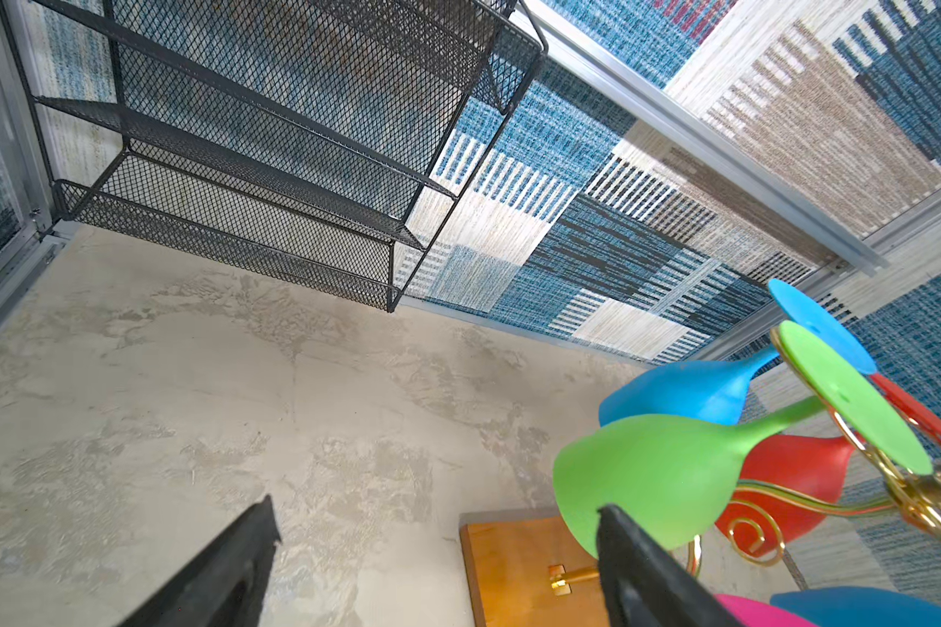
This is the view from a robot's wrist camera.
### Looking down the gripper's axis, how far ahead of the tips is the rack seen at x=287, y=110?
38.7 centimeters.

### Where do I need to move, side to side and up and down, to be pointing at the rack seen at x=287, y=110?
Left: 15.3 centimeters, up: 9.6 centimeters.

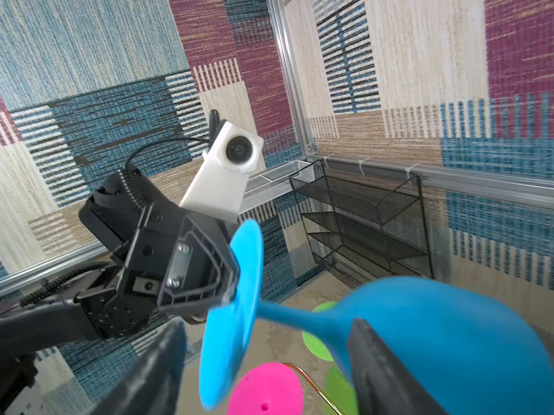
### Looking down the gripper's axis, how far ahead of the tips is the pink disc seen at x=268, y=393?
8.3 centimeters.

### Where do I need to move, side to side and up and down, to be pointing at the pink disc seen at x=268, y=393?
Right: 0.2 centimeters, down: 19.7 centimeters.

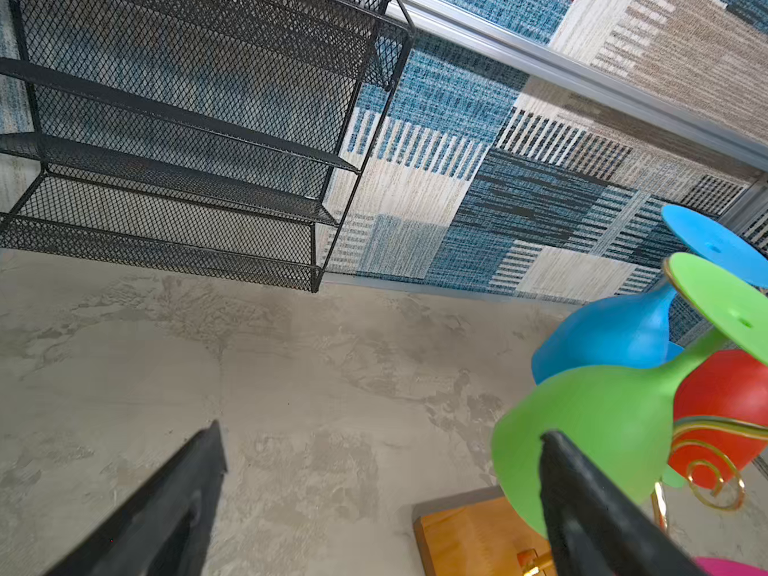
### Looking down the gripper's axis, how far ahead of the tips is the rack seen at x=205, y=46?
40.1 centimeters.

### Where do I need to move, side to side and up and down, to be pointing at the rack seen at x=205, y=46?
Left: 18.4 centimeters, up: 6.9 centimeters.

